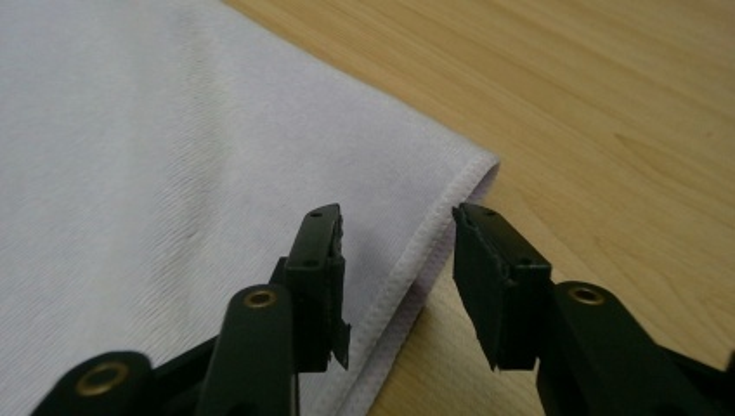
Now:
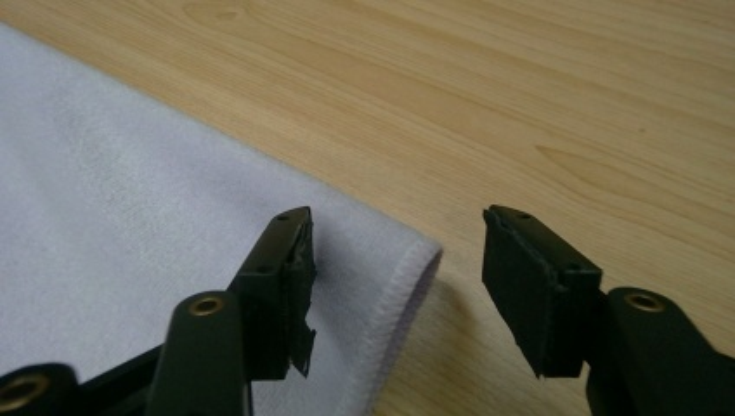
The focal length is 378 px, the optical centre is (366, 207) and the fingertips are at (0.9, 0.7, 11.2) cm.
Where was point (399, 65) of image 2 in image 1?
[496, 45]
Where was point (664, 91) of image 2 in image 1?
[731, 103]
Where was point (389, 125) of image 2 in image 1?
[487, 96]
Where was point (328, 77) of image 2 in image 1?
[433, 46]
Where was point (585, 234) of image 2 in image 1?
[653, 214]
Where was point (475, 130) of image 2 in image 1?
[563, 113]
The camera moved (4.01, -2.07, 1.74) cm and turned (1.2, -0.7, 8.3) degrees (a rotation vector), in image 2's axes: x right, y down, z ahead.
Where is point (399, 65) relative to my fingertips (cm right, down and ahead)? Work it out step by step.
In image 1: (496, 45)
Lens distortion: small
With the camera's turn undone = (496, 45) rotated by (-1.2, 0.7, -8.3) degrees = (476, 36)
Shift in x = 476 − 399 = 77 px
Pixels from centre = 476 − 366 = 110 px
Depth = (focal length × move right − pixels from centre × move ahead) / shift = (378 × 4.01 − 110 × 1.74) / 77 = (1515.78 − 191.4) / 77 = 1324.38 / 77 = 17.2 cm
Right of the camera = (x − centre x) × depth / focal length = (399 − 366) × 17.2 / 378 = 1.5 cm
Down from the camera = (y − centre y) × depth / focal length = (65 − 207) × 17.2 / 378 = -6.5 cm
Offset = (right, down, depth) − fingertips = (1.5, -6.5, 17.2) − (0.9, 0.7, 11.2) = (0.6, -7.2, 6.0) cm
Between the fingers? no
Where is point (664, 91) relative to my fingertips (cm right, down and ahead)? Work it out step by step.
In image 1: (731, 103)
Lens distortion: small
With the camera's turn undone = (731, 103) rotated by (-1.2, 0.7, -8.3) degrees = (719, 58)
Shift in x = 719 − 664 = 55 px
Pixels from centre = 719 − 366 = 353 px
Depth = (focal length × move right − pixels from centre × move ahead) / shift = (378 × 4.01 − 353 × 1.74) / 55 = (1515.78 − 614.22) / 55 = 901.56 / 55 = 16.4 cm
Right of the camera ≈ 13.1 cm
Down from the camera ≈ -5.2 cm
Offset = (right, down, depth) − fingertips = (13.1, -5.2, 16.4) − (0.9, 0.7, 11.2) = (12.2, -5.9, 5.2) cm
Between the fingers? no
